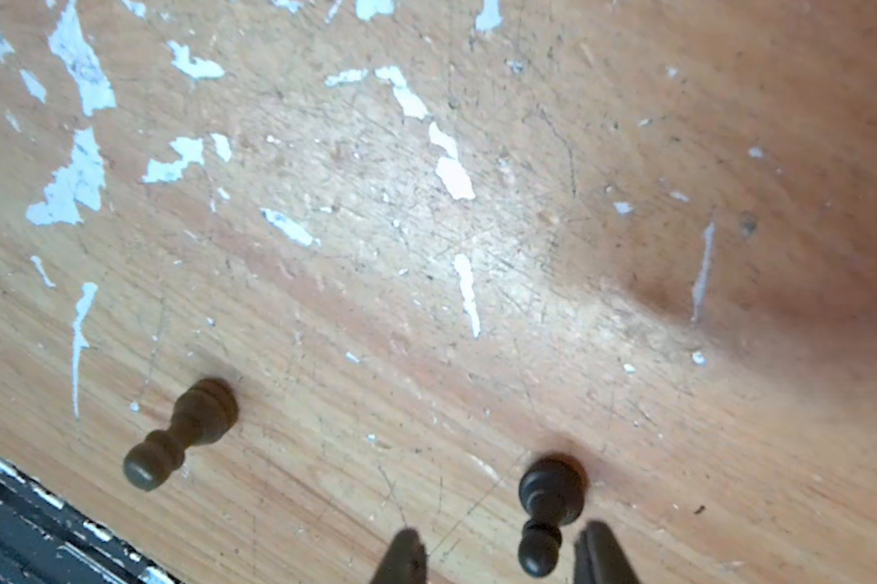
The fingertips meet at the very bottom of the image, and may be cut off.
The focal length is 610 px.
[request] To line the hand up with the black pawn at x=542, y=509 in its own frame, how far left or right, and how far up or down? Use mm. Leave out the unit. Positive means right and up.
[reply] 8, -31
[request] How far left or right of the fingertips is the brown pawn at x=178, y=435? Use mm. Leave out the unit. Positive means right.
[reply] -86
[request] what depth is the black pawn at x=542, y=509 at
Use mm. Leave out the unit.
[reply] 140
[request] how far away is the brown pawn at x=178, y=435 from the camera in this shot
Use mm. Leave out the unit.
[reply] 161
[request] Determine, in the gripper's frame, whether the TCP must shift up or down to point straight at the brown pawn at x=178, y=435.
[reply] down
